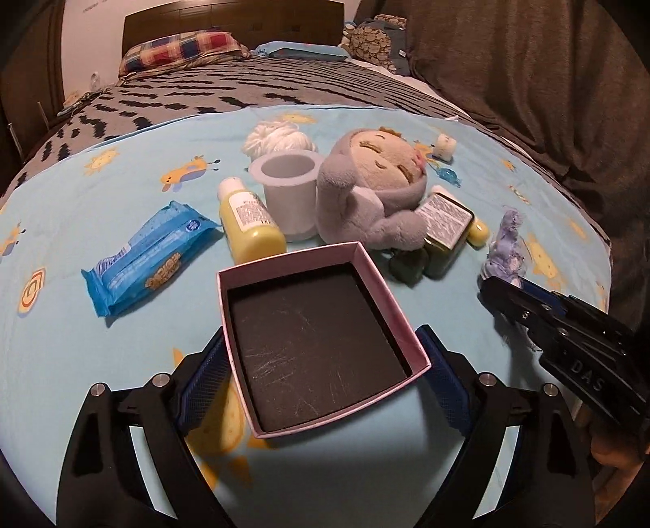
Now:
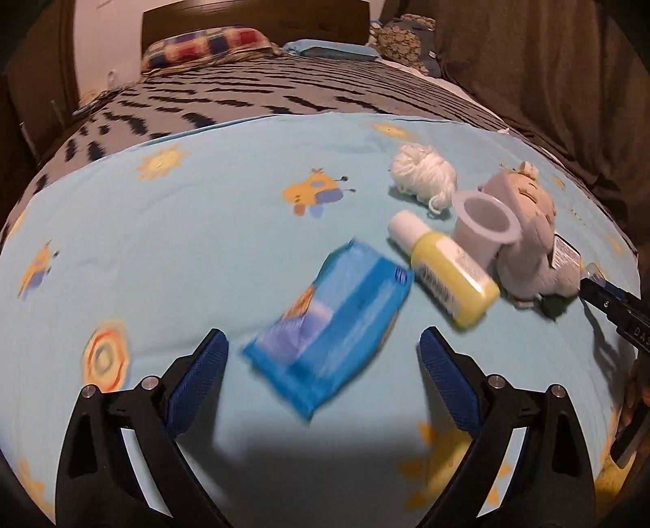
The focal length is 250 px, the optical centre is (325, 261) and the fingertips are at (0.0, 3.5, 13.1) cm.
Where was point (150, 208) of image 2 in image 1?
[83, 194]
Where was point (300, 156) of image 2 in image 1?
[192, 147]
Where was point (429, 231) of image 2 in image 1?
[236, 189]
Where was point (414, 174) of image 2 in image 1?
[258, 147]
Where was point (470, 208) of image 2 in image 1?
[270, 163]
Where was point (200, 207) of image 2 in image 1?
[110, 191]
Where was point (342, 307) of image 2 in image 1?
[135, 245]
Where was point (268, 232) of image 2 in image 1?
[139, 204]
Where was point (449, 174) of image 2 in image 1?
[296, 141]
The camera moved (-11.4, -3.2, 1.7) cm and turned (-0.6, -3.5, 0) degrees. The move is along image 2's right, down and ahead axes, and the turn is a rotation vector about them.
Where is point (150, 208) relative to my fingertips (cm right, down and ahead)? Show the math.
Same point in image 1: (83, 194)
Lens distortion: too large to triangulate
Estimated depth ≈ 16.7 cm
Right of the camera ≈ -14.5 cm
Down from the camera ≈ -4.4 cm
Offset = (right, down, depth) − fingertips = (-14.5, -4.4, 16.7) − (0.0, 3.5, 13.1) = (-14.5, -7.9, 3.6) cm
Would closing now pinch that exact spot? no
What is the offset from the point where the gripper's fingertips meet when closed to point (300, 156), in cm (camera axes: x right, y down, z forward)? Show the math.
Same point in image 1: (192, 147)
Lens distortion: too large to triangulate
Estimated depth ≈ 22.7 cm
Right of the camera ≈ -2.5 cm
Down from the camera ≈ -10.2 cm
Offset = (right, down, depth) − fingertips = (-2.5, -10.2, 22.7) − (0.0, 3.5, 13.1) = (-2.5, -13.7, 9.6) cm
Would closing now pinch that exact spot? no
